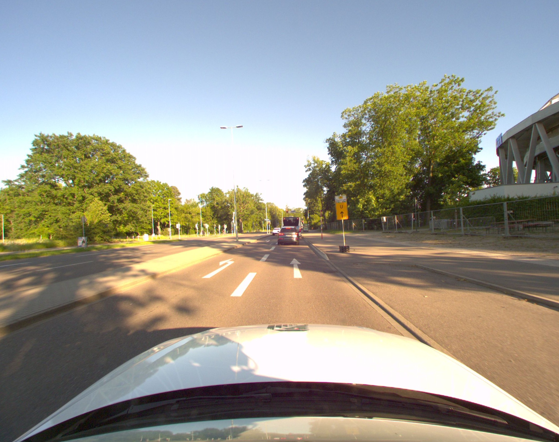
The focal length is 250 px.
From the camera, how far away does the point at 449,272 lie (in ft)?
21.4

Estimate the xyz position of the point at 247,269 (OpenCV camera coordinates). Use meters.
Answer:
(-1.16, 1.79, 9.25)

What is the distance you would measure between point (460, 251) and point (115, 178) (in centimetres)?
5155

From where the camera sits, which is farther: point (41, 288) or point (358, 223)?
point (358, 223)

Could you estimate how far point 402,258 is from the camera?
9591 millimetres

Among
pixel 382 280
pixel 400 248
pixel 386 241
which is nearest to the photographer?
pixel 382 280

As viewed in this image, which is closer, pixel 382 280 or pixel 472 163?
pixel 382 280

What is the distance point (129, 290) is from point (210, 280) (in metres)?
2.03

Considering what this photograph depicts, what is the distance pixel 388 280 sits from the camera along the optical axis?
6.65 meters

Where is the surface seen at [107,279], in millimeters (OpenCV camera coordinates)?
(-5030, 1692, 7427)

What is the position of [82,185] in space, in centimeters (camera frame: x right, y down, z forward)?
(-3281, -583, 4285)

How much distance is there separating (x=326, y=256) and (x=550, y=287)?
8.20 metres

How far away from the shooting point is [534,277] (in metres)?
5.29

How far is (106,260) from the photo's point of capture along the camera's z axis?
544 inches

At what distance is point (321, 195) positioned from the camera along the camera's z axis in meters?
62.9

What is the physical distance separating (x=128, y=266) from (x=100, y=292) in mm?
4838

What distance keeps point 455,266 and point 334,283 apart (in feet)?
12.3

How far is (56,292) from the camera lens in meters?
5.82

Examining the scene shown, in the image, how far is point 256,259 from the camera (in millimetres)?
12332

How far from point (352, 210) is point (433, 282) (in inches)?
1532

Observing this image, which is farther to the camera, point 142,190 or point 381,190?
point 142,190

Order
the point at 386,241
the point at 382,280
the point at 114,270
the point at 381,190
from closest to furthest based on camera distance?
the point at 382,280 → the point at 114,270 → the point at 386,241 → the point at 381,190

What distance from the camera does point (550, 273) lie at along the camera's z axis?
18.0 feet
